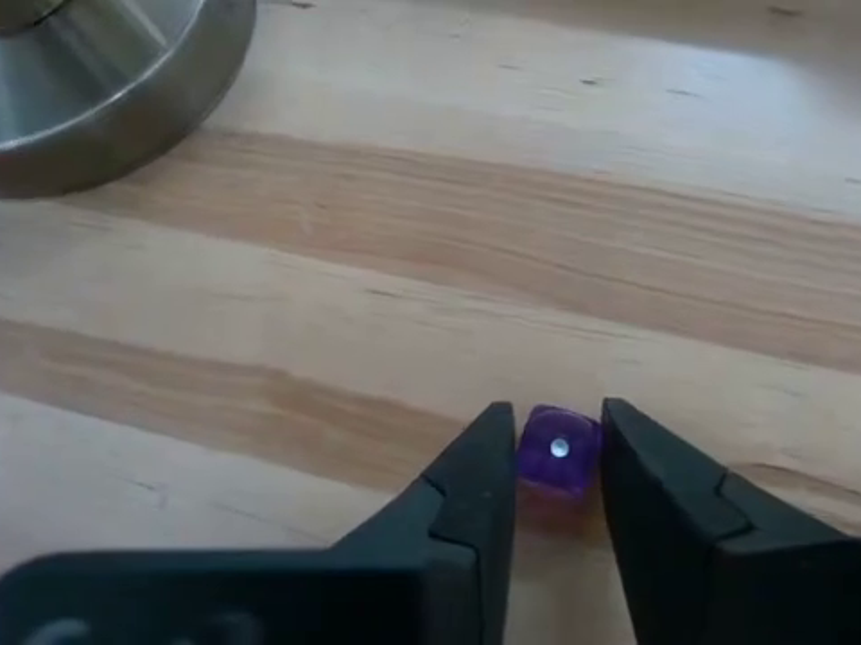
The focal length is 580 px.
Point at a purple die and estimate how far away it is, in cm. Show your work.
Location: (558, 448)
Endpoints: (546, 487), (571, 412)
Apparent size = √((571 - 546)² + (487 - 412)²) = 79 px
Actual size ≈ 1.4 cm
Depth = focal length · actual size / apparent size = 580 · 1.4 / 79 = 10.3 cm
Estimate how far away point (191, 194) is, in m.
0.134
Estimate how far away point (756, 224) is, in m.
0.125
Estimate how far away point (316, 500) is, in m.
0.113
